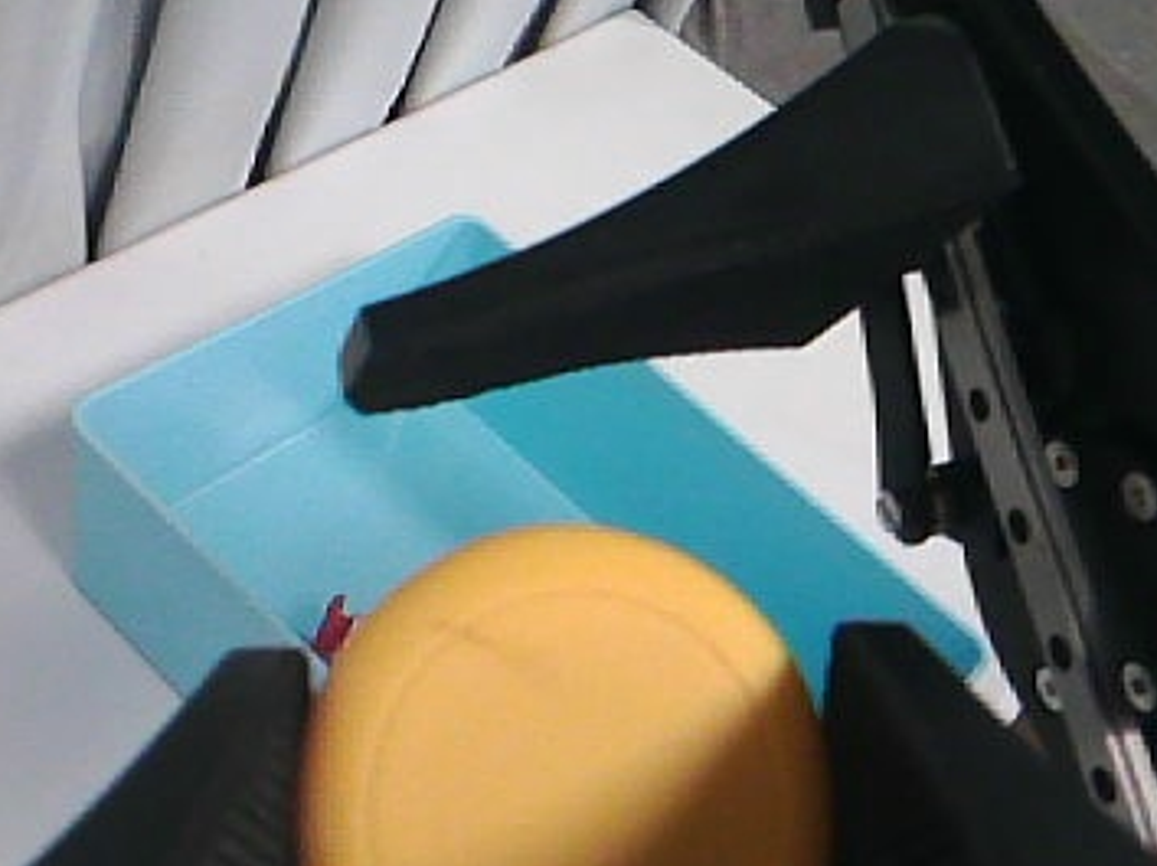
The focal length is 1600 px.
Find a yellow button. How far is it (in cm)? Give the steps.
Pixel: (563, 805)
Opposite edges: (302, 813), (825, 813)
Size in pixels = 825 - 302 = 523 px
Real size: about 3.5 cm
Depth = focal length * real size / size in pixels = 1600 * 3.5 / 523 = 10.7 cm
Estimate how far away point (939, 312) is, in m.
0.20
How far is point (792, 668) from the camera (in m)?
0.11
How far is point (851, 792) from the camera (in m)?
0.11
